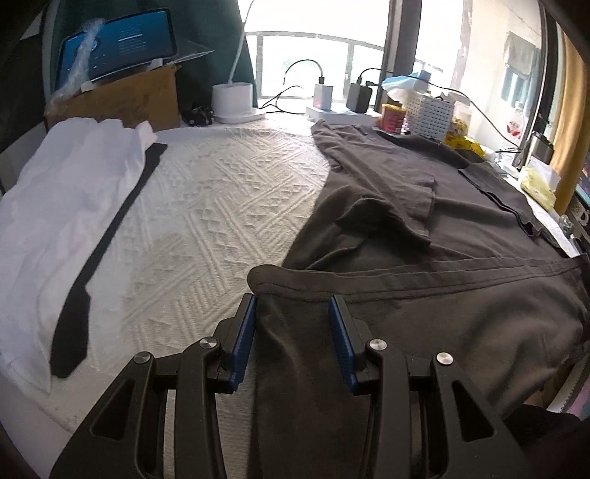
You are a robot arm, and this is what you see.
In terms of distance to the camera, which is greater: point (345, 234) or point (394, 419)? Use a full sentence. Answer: Measured from the camera, the farther of point (345, 234) and point (394, 419) is point (345, 234).
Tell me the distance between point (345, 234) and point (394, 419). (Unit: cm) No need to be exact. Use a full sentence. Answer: Measured point to point, point (345, 234) and point (394, 419) are 14 cm apart.
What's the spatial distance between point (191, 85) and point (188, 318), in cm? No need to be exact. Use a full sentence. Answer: Going straight from point (191, 85) to point (188, 318) covers 46 cm.
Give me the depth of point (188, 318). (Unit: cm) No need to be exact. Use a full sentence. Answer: Point (188, 318) has a depth from the camera of 12 cm.
